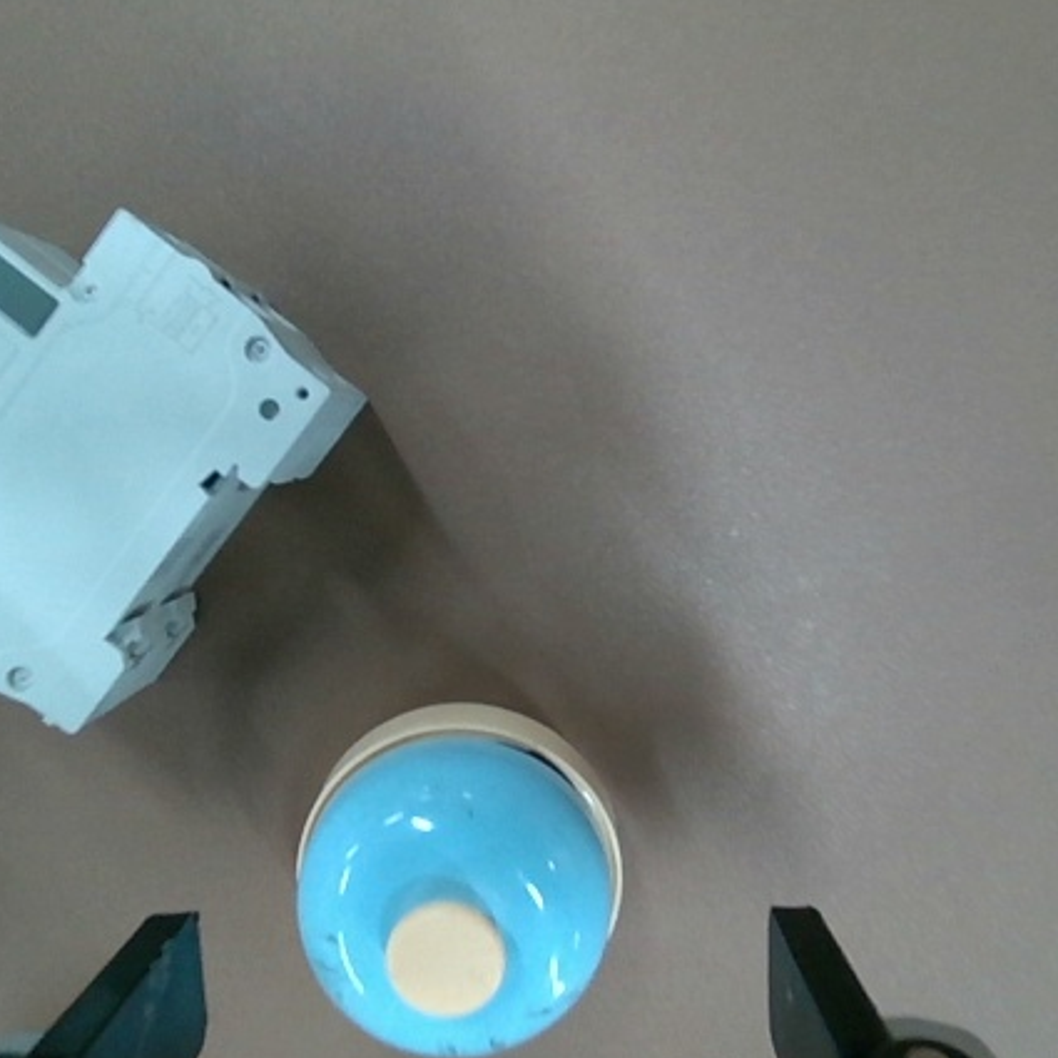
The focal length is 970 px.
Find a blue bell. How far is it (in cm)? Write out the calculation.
Position in the image: (456, 909)
Endpoints: (460, 705), (460, 1056)
Apparent size = 1056 - 705 = 351 px
Actual size ≈ 6.3 cm
Depth = focal length · actual size / apparent size = 970 · 6.3 / 351 = 17.4 cm
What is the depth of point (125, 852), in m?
0.198
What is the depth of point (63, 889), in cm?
19.9
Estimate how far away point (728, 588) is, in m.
0.192
